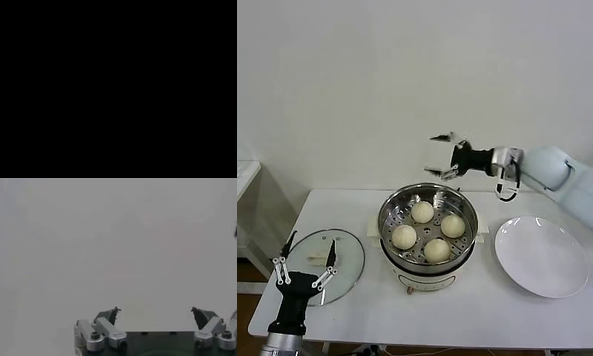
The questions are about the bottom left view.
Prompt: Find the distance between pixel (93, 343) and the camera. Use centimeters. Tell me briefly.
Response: Looking through the camera, pixel (93, 343) is about 14.9 centimetres away.

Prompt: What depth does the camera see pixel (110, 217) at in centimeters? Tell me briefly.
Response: The estimated depth of pixel (110, 217) from the camera is 67.0 centimetres.

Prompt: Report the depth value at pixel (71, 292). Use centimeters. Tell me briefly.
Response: The estimated depth of pixel (71, 292) from the camera is 66.7 centimetres.

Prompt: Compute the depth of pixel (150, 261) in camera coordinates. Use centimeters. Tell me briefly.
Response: Pixel (150, 261) is at a depth of 65.3 centimetres.

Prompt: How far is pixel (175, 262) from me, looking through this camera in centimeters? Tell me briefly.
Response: Looking through the camera, pixel (175, 262) is about 64.7 centimetres away.

